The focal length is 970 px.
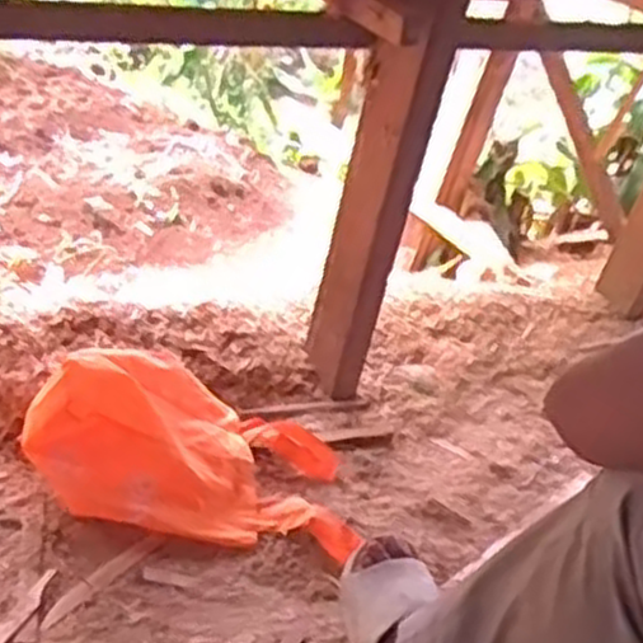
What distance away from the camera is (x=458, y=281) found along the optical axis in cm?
239.1

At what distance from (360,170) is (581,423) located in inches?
36.36

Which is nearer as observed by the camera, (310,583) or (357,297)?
(310,583)

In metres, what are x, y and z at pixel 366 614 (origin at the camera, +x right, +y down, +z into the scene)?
(0.055, 0.355, 1.140)

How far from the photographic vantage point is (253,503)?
1404 millimetres

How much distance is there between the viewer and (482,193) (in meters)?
2.652

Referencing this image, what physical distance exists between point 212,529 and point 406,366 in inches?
25.75

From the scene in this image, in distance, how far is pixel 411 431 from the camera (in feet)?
5.641

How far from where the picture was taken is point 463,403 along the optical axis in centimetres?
186.5

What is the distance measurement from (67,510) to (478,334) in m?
1.012

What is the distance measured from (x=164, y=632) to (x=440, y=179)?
1667 millimetres

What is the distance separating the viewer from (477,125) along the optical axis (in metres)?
2.555

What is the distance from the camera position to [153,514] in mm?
1330

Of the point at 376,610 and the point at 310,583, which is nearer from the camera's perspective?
the point at 376,610

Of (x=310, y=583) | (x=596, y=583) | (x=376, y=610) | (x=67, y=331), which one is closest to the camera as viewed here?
(x=596, y=583)

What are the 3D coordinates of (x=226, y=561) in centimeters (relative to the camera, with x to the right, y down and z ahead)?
(-13.3, 33.8, 131.8)

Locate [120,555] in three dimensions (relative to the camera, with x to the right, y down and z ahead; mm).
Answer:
(-275, 321, 1268)

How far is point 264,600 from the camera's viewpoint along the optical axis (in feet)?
4.194

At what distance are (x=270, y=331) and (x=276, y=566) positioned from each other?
53.3 centimetres

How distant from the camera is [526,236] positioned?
286.3 cm

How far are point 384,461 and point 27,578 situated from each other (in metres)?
0.667

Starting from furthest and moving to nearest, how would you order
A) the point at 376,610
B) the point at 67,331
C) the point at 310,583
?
the point at 67,331
the point at 310,583
the point at 376,610

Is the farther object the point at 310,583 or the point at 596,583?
the point at 310,583
